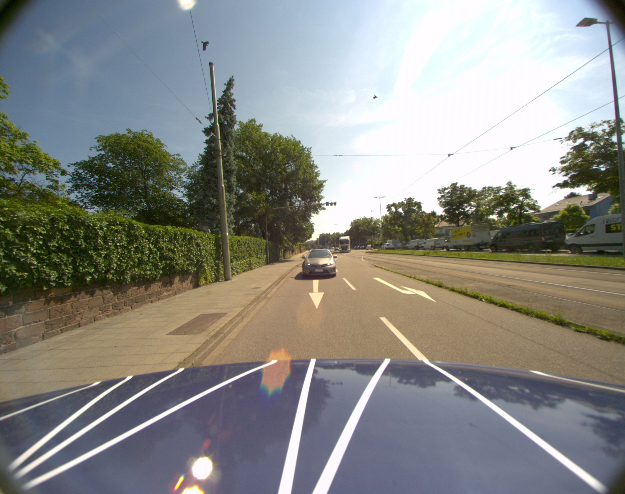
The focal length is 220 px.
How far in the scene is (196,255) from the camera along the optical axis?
8422 mm

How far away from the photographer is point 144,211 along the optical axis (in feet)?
57.1

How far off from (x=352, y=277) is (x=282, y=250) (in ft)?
61.4

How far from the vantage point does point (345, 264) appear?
1957 cm

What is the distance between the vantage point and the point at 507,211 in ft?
79.5

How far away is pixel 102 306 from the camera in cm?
501

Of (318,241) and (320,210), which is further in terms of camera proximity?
(318,241)

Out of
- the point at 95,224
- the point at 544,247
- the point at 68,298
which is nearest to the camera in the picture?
the point at 68,298

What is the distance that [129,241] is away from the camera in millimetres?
5485

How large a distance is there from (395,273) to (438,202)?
27617mm

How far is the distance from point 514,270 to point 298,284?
10.5m

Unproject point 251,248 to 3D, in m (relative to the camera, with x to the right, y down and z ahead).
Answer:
(-4.55, -0.10, 15.92)

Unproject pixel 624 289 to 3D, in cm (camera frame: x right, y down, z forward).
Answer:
(877, 113, 619)

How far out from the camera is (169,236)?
6.87m

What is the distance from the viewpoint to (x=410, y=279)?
10.1 m

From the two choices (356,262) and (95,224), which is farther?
(356,262)

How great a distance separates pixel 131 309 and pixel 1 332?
2.38m

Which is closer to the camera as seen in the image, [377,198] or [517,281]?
[517,281]

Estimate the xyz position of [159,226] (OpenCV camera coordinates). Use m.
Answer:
(-14.67, -2.22, 20.90)

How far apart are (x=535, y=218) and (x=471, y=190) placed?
33.2 metres

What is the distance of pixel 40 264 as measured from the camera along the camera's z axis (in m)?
3.71

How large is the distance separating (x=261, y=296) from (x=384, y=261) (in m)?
15.3

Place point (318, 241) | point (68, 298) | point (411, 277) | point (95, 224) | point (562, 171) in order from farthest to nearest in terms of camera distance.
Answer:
point (318, 241)
point (562, 171)
point (411, 277)
point (95, 224)
point (68, 298)
